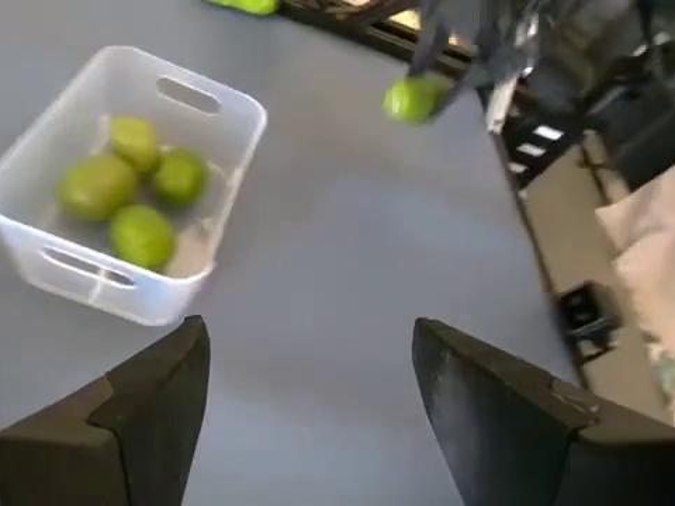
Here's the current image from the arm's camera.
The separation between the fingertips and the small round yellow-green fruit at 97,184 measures 27.1 cm.
